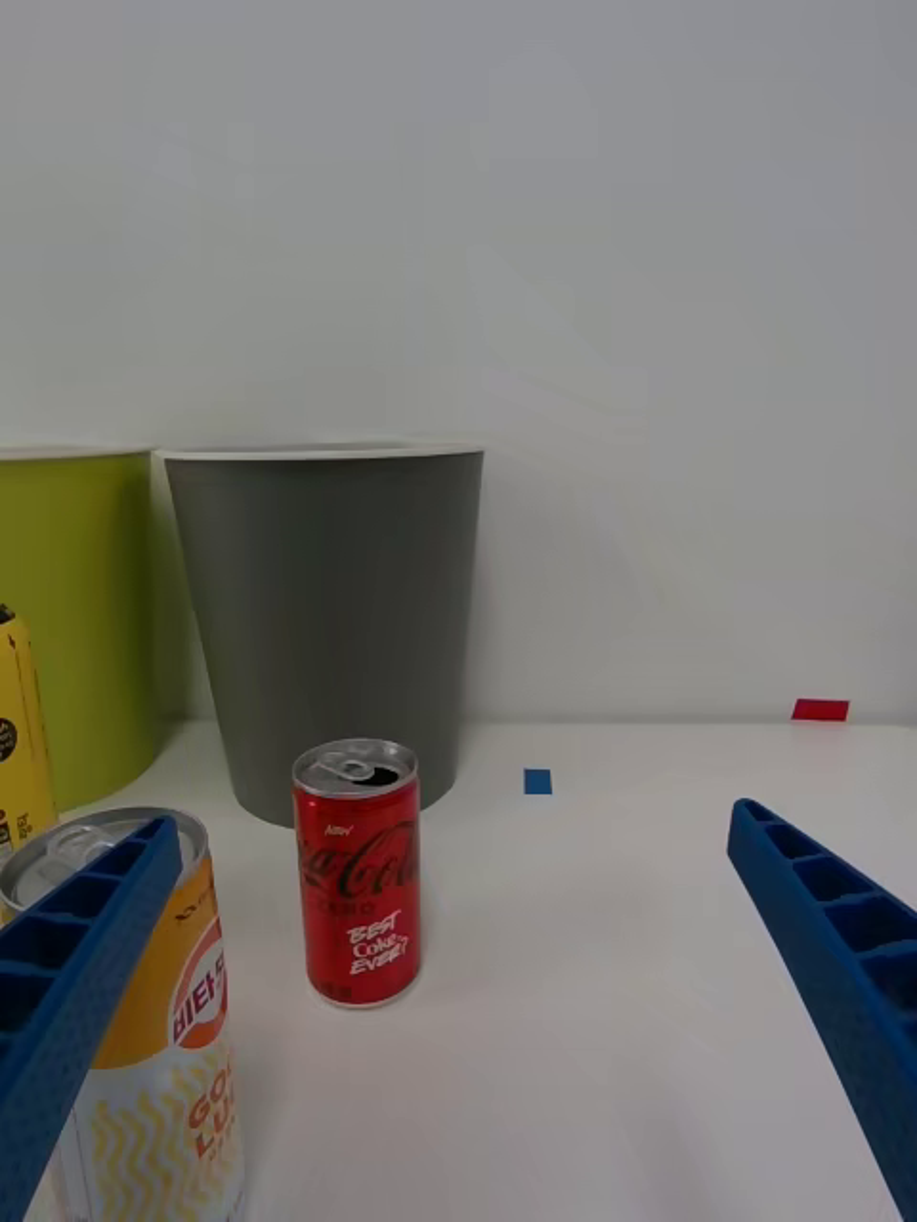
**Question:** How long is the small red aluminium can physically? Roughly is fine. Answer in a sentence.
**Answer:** The estimate for the length of the small red aluminium can is 113 millimetres.

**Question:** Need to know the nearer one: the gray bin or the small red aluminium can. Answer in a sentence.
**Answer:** Of the gray bin and the small red aluminium can, the shallower in depth is the small red aluminium can.

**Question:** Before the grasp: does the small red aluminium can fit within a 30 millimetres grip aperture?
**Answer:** No.

